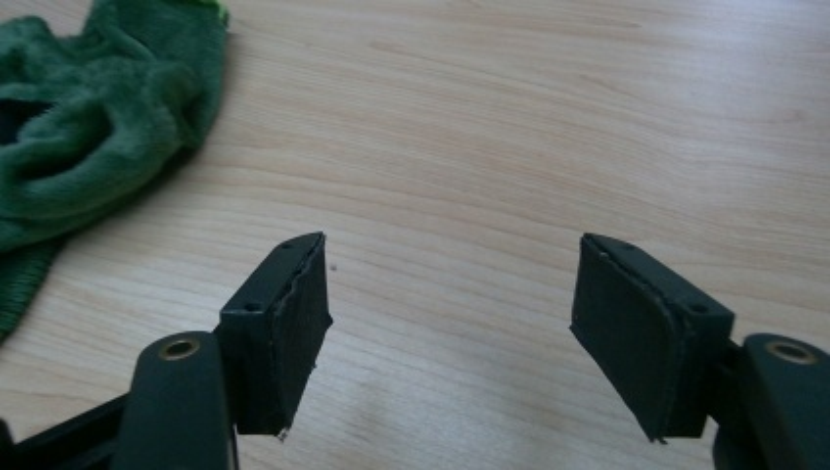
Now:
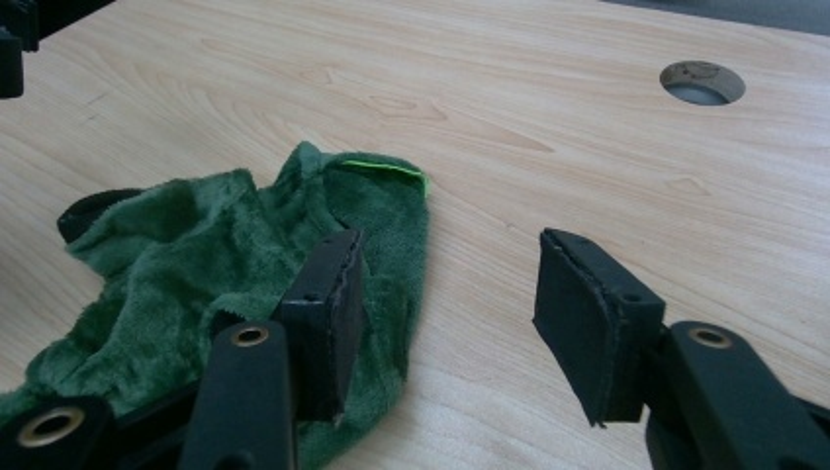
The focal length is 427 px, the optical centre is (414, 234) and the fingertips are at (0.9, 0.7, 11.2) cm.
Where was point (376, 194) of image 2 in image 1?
[168, 11]
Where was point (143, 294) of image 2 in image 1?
out of view
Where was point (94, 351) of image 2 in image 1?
out of view
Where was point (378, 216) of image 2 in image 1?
[168, 26]
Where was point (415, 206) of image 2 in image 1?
[209, 20]
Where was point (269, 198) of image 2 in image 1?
[69, 43]
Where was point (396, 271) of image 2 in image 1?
[186, 63]
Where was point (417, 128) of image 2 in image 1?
out of view
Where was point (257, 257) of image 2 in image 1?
[51, 80]
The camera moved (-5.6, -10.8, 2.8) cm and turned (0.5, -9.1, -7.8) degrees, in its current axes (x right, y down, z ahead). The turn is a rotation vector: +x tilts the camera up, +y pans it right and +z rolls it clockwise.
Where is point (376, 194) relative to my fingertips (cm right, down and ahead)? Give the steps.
Same point in image 1: (168, 11)
Lens distortion: small
With the camera's turn undone = (168, 11) rotated by (-0.5, 9.1, 7.8) degrees = (281, 6)
Shift in y = 6 - 194 = -188 px
Pixels from centre = 6 - 234 = -228 px
Depth = (focal length * move down - pixels from centre * move ahead) / shift = (427 * (-10.8) - (-228) * 2.8) / (-188) = (-4611.6 - (-638.4)) / (-188) = -3973.2 / (-188) = 21.1 cm
Right of the camera = (x - centre x) * depth / focal length = (376 - 414) * 21.1 / 427 = -1.9 cm
Down from the camera = (y - centre y) * depth / focal length = (194 - 234) * 21.1 / 427 = -2.0 cm
From the fingertips = (right, down, depth) - fingertips = (-1.9, -2.0, 21.1) - (0.9, 0.7, 11.2) = (-2.8, -2.7, 9.9) cm
If I closed now, would that point be between the fingertips? no
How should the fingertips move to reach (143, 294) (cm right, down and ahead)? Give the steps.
Same point in image 1: out of view, so can't triangulate
Depth by eye ~ 18.0 cm
Right of the camera = (x - centre x) * depth / focal length = (143 - 414) * 18.0 / 427 = -11.4 cm
Down from the camera = (y - centre y) * depth / focal length = (294 - 234) * 18.0 / 427 = 2.5 cm
From the fingertips = (right, down, depth) - fingertips = (-11.4, 2.5, 18.0) - (0.9, 0.7, 11.2) = (-12.3, 1.8, 6.8) cm
If I closed now, would that point be between the fingertips? no
